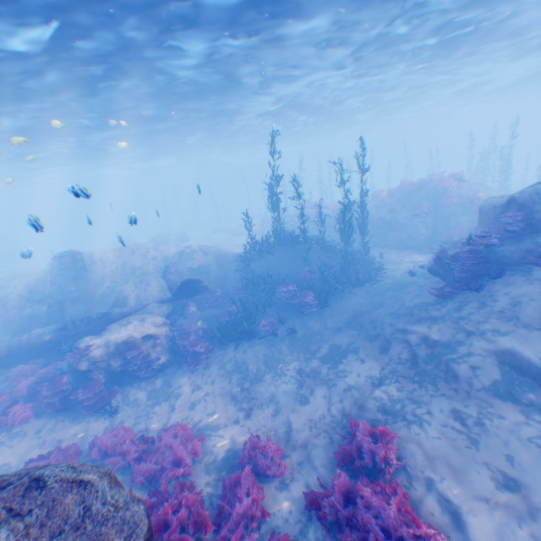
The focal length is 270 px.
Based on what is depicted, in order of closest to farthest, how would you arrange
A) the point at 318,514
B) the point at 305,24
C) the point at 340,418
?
the point at 318,514 < the point at 340,418 < the point at 305,24

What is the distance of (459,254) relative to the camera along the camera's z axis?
9.48 meters

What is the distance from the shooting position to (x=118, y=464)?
7797 mm

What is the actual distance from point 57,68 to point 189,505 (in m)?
18.1

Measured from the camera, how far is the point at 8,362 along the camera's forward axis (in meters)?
13.3

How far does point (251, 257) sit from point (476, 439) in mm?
13913

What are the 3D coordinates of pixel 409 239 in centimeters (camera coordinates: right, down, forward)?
(994, -220, 1933)

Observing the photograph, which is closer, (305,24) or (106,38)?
(106,38)

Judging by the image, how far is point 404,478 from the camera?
5844 mm

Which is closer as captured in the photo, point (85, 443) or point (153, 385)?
point (85, 443)

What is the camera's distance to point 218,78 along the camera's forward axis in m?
16.9

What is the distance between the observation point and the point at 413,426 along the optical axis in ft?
22.1

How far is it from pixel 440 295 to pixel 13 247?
58.1 metres

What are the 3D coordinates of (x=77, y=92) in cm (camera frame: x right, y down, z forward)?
(-1113, -1025, 1559)

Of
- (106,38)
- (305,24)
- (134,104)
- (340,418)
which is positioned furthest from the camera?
(134,104)

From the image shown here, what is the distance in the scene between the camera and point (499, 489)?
5102mm

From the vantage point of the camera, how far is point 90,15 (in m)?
9.64

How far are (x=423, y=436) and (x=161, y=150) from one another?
42427 millimetres

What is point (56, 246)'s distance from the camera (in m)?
61.0

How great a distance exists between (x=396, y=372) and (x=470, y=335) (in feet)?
7.77

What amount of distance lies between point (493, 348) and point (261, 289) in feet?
35.6

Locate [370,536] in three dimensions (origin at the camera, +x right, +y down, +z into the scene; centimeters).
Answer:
(171, 455, 462)

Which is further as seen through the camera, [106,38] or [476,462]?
[106,38]
